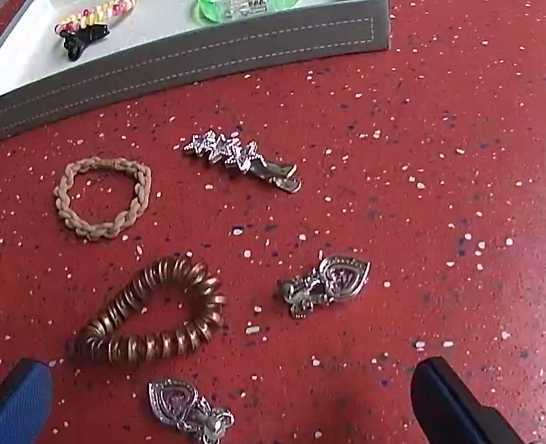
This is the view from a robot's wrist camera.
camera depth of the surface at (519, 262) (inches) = 6
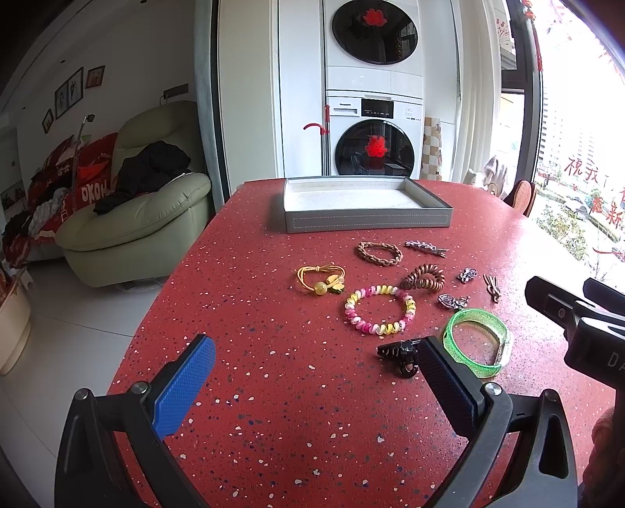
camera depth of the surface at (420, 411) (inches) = 6
